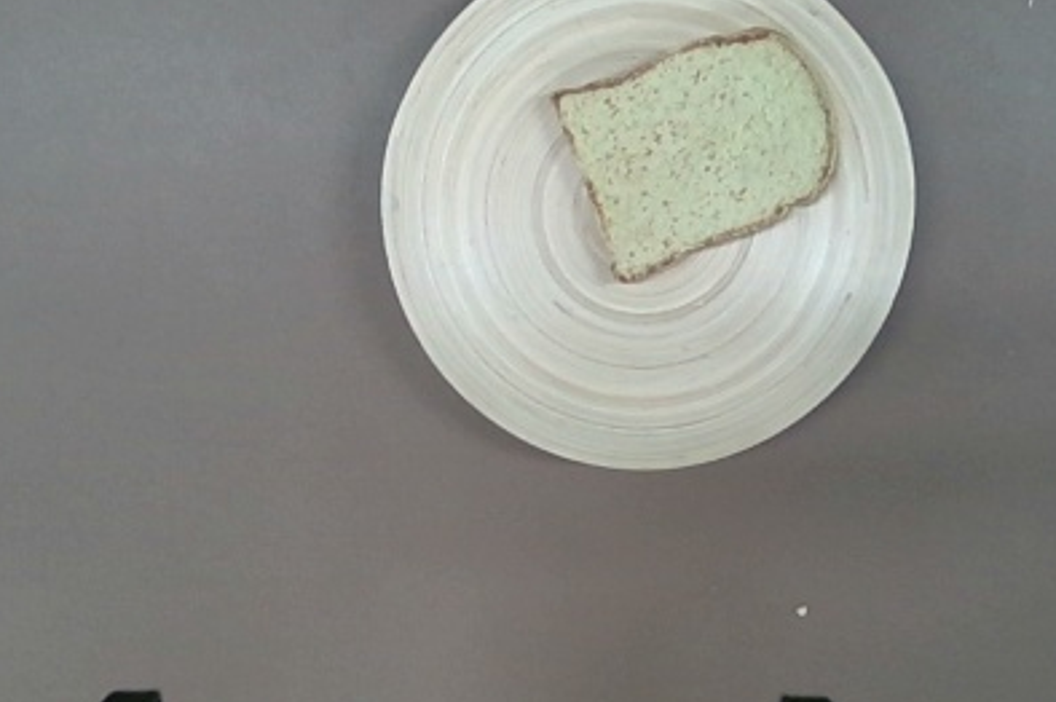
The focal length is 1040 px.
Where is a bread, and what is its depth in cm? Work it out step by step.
Position in the image: (700, 148)
Opposite edges: (587, 189), (827, 103)
Size in pixels = √((827 − 587)² + (189 − 103)²) = 255 px
Actual size ≈ 14.1 cm
Distance = focal length × actual size / size in pixels = 1040 × 14.1 / 255 = 57.5 cm
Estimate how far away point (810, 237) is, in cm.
60.3
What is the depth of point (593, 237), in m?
0.628
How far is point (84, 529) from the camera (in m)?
0.675
